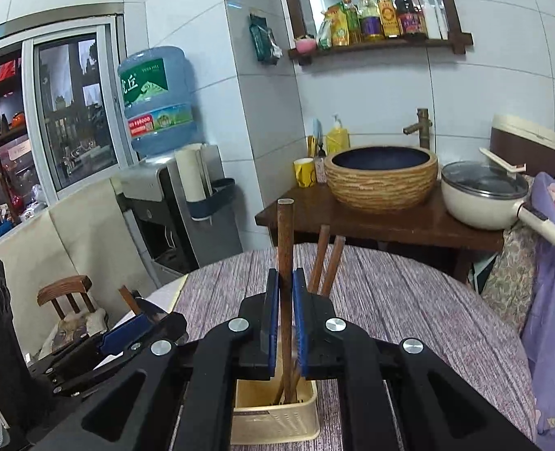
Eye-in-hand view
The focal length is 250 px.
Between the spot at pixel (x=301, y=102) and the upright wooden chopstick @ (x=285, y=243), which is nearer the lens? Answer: upright wooden chopstick @ (x=285, y=243)
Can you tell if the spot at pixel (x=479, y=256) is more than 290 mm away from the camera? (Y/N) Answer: Y.
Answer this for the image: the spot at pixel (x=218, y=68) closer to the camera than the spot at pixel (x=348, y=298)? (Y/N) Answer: N.
